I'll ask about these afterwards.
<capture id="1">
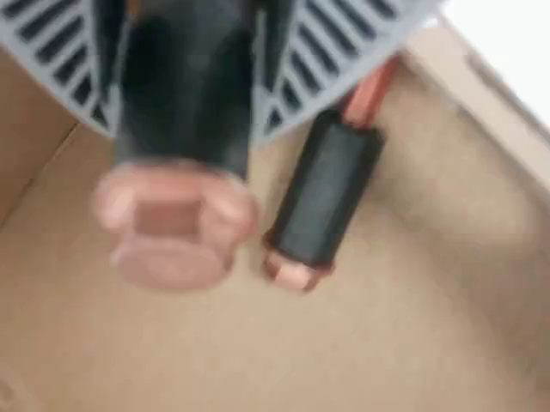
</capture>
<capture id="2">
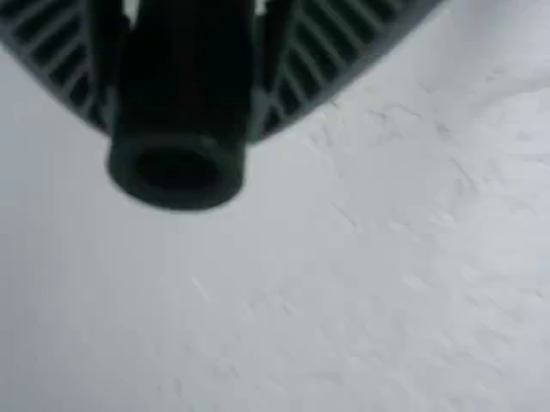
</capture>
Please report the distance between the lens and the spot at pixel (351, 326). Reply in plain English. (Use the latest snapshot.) It's roughly 0.267 metres from the lens.
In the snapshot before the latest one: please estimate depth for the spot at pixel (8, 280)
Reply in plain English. About 0.147 metres.
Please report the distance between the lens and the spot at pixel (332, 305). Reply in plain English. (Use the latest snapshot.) 0.268 metres, roughly.
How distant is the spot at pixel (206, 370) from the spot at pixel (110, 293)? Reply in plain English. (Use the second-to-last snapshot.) That's roughly 0.047 metres.
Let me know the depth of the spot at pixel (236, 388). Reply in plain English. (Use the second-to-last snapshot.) Around 0.148 metres.
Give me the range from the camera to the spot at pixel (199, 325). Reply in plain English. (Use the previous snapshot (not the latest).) That's 0.152 metres.
